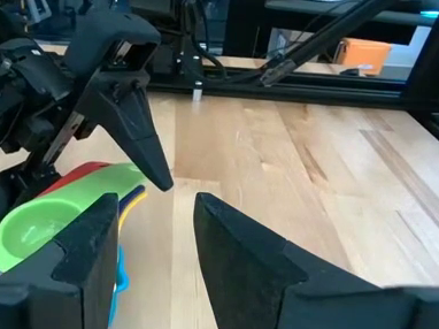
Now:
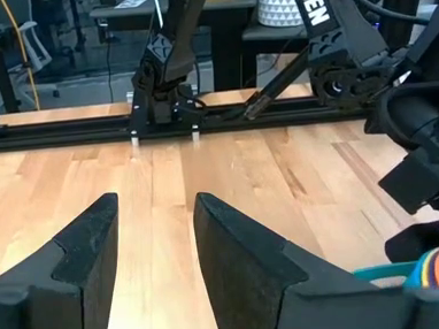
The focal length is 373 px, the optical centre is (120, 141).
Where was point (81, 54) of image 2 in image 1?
[83, 18]
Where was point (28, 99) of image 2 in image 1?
hidden
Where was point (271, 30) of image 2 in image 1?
[299, 2]
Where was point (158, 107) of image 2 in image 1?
[159, 51]
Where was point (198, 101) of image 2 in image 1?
[206, 57]
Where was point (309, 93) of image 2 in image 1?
[334, 72]
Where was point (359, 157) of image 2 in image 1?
[392, 148]
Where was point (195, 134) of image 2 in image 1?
[197, 91]
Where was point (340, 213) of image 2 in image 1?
[369, 209]
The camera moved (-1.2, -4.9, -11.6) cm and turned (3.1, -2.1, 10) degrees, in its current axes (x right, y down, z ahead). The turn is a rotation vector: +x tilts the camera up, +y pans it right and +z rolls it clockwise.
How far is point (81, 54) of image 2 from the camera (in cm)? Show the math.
In image 1: (83, 18)
Lens distortion: small
Without the rotation = (83, 18) rotated by (-3.1, 2.1, -10) degrees = (79, 47)
Shift in y = 47 − 54 = -7 px, too small to triangulate
Estimated depth ≈ 348.1 cm
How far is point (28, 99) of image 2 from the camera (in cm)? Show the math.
In image 1: hidden, so can't triangulate
Estimated depth ≈ 274.2 cm
